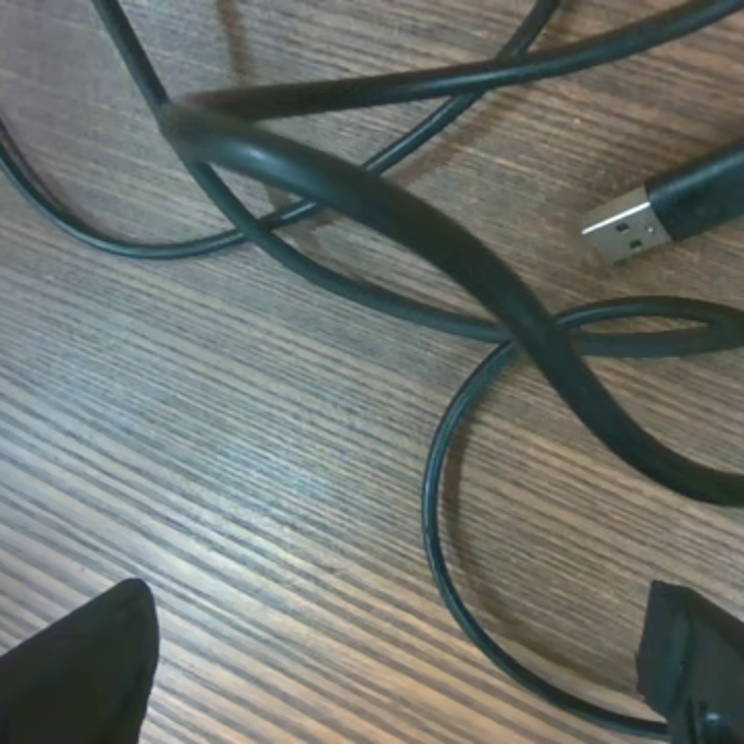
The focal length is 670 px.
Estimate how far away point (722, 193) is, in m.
0.112
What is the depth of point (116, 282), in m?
0.162
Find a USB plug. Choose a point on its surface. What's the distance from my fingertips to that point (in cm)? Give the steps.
Where the fingertips would meet: pixel (407, 616), depth ~ 9.5 cm
USB plug: pixel (711, 189), depth ~ 11.2 cm
Forward = object depth - fingertip depth = 11.2 - 9.5 = 1.7 cm
Right of the fingertips ~ 5.1 cm
Down from the fingertips ~ -6.5 cm
Distance = sqrt(forward**2 + right**2 + down**2) = sqrt(1.7**2 + 5.1**2 + (-6.5)**2) = 8.4 cm
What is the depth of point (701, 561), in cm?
13.3
